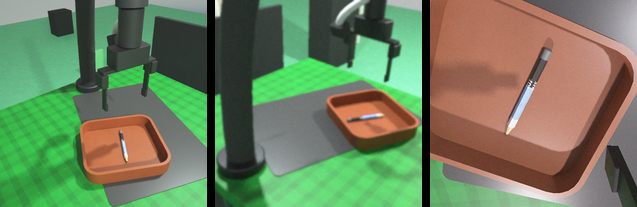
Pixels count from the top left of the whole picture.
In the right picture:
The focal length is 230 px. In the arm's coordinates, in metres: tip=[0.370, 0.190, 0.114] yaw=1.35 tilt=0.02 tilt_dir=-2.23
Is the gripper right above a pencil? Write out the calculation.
Pencil: at (529, 89)
Going straight down, the gripper lands at: (533, 86)
Offset right in the image: about -0.005 m
Offset up in the image: about -0.002 m
Image right, in the arm's axes = (cos(yaw), sin(yaw)) = (cos(1.35), sin(1.35)) = (0.219, 0.976)
Image up, in the arm's axes = (-sin(yaw), cos(yaw)) = (-0.976, 0.219)
Move = offset right * image right + offset up * image up = -0.005 * (0.219, 0.976) + (-0.002) * (-0.976, 0.219) = (0.001, -0.005) m
New position = tip + move = (0.370, 0.190) + (0.001, -0.005) = (0.371, 0.185) m
Length of the move = sqrt(0.001^2 + (-0.005)^2) = 0.005 m
Lined up (within 0.02 m)? 0.005 < 0.02, so yes
